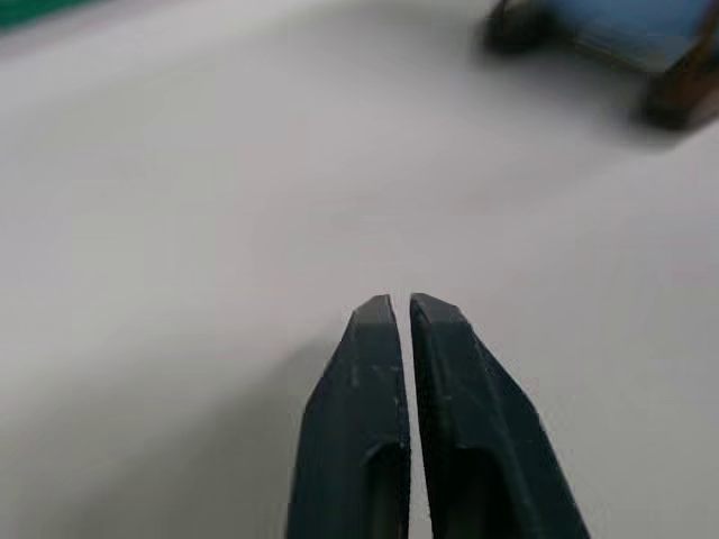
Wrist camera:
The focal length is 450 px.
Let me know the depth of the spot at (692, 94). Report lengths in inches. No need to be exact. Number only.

7

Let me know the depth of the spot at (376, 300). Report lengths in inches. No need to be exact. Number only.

4

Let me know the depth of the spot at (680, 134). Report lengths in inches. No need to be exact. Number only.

7

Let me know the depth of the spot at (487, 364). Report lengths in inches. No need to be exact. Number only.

3

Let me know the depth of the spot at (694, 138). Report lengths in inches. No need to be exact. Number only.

7

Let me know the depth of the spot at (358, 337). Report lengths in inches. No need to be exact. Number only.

3

